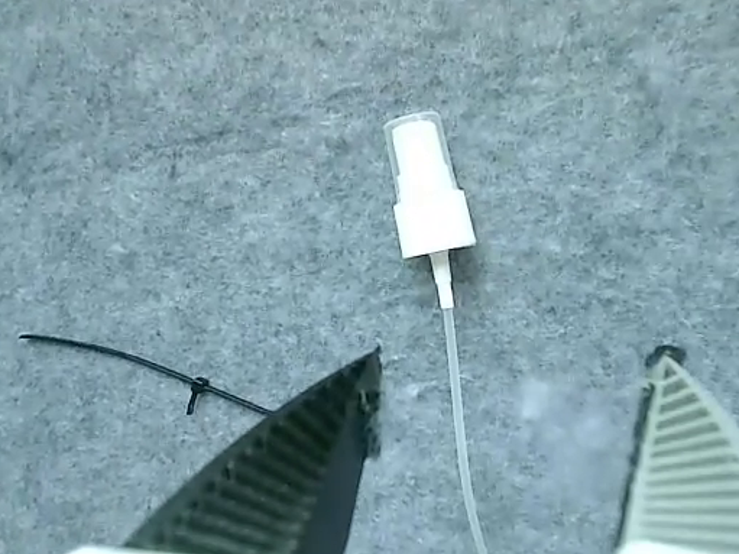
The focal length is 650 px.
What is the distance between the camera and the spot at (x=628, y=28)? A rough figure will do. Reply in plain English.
From where the picture was taken, the spot at (x=628, y=28) is about 18 centimeters away.
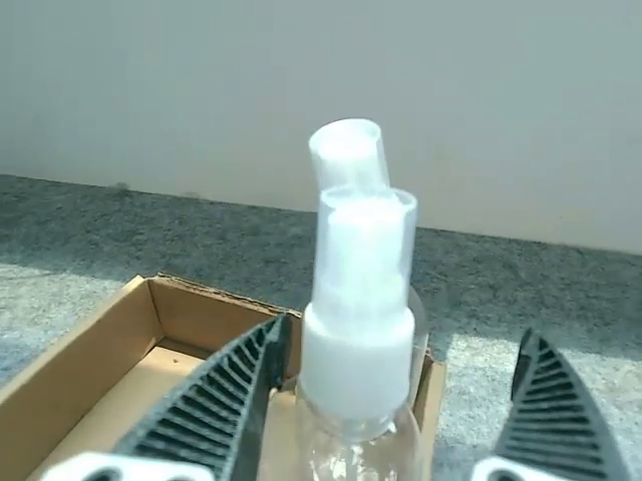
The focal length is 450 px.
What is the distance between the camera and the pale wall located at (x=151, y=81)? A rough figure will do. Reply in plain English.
From where the picture was taken, the pale wall located at (x=151, y=81) is about 33 centimeters away.
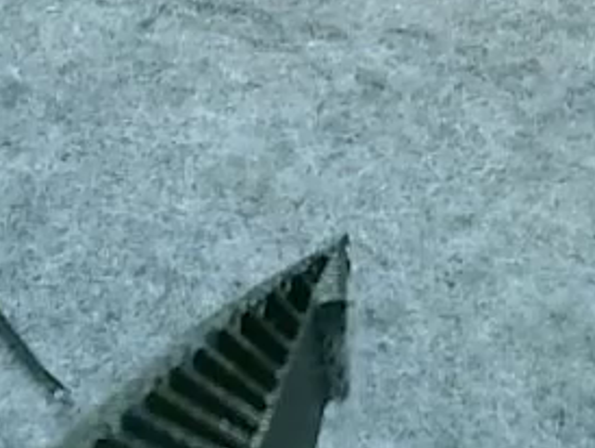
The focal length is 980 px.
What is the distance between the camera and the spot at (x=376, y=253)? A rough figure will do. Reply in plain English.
From where the picture was taken, the spot at (x=376, y=253) is about 21 centimeters away.
